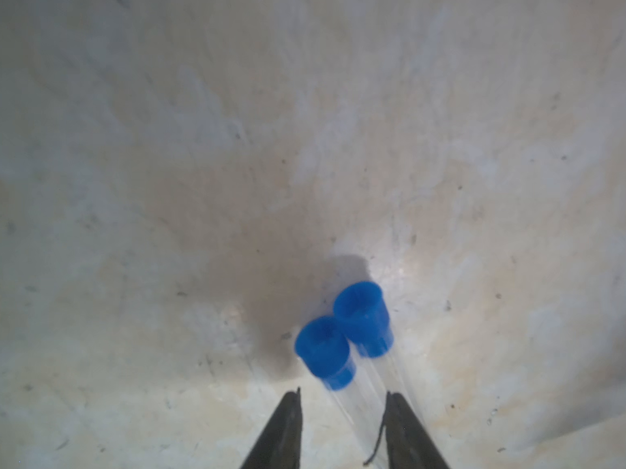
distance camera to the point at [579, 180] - 8.1 centimetres
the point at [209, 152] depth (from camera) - 6.8 centimetres
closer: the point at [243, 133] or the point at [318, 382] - the point at [243, 133]
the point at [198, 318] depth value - 8.4 centimetres
